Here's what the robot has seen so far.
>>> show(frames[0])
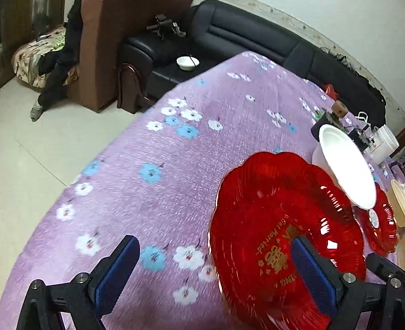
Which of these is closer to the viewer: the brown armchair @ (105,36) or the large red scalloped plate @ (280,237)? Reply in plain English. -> Comparing the brown armchair @ (105,36) and the large red scalloped plate @ (280,237), the smaller distance from the camera belongs to the large red scalloped plate.
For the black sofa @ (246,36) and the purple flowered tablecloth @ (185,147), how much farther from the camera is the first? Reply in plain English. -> The black sofa @ (246,36) is more remote from the camera than the purple flowered tablecloth @ (185,147) by 92.6 cm.
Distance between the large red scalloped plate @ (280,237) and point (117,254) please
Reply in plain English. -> Between the large red scalloped plate @ (280,237) and point (117,254), the distance is 16.4 cm.
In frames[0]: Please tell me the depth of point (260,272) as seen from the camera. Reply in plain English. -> The range from the camera to point (260,272) is 15.2 cm.
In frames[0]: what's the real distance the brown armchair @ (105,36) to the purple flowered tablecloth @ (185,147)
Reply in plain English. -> The 3D distance between the brown armchair @ (105,36) and the purple flowered tablecloth @ (185,147) comes to 110.0 cm.
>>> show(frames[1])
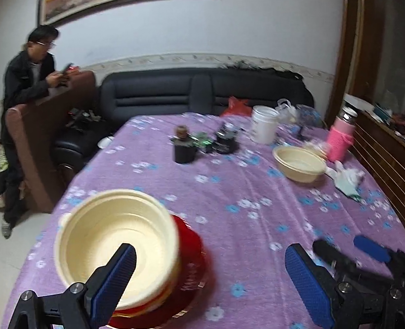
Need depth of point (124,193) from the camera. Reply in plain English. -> The picture puts point (124,193) at a depth of 23.6 cm.
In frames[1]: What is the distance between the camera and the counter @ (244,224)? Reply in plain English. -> The distance between the lens and the counter @ (244,224) is 36.4 cm.
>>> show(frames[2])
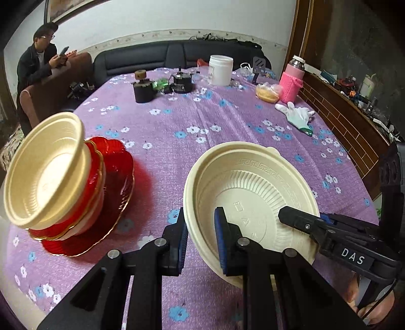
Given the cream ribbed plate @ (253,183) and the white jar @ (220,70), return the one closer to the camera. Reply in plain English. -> Between the cream ribbed plate @ (253,183) and the white jar @ (220,70), the one that comes first in depth is the cream ribbed plate.
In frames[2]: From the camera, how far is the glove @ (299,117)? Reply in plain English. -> The camera sees the glove @ (299,117) at a depth of 38.0 cm.
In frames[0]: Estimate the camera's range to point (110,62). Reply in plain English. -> Point (110,62) lies at roughly 99.8 cm from the camera.
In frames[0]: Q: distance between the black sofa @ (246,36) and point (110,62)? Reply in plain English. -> The straight-line distance between the black sofa @ (246,36) and point (110,62) is 96.6 cm.
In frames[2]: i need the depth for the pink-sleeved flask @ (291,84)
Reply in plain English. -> The camera depth at the pink-sleeved flask @ (291,84) is 41.1 cm.
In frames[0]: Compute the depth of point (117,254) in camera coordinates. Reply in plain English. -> Point (117,254) sits 8.5 cm from the camera.
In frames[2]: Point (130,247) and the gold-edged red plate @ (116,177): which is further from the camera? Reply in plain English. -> Of point (130,247) and the gold-edged red plate @ (116,177), the one farther from the camera is the gold-edged red plate @ (116,177).
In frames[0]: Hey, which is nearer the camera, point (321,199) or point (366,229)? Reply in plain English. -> Of point (366,229) and point (321,199), the one nearer the lens is point (321,199).
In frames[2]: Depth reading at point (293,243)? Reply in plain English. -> Seen from the camera, point (293,243) lies at a depth of 13.5 cm.
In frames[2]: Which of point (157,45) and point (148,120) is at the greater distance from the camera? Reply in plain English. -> Between point (157,45) and point (148,120), the object deeper in the scene is point (157,45).
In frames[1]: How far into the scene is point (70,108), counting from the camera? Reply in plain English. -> In camera coordinates, point (70,108) has a depth of 132.2 cm.
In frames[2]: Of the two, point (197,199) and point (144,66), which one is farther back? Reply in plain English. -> Ranking point (197,199) and point (144,66) by depth, the farther comes out as point (144,66).
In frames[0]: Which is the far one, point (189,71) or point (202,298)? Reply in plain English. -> Of point (189,71) and point (202,298), the one with the larger depth is point (189,71).
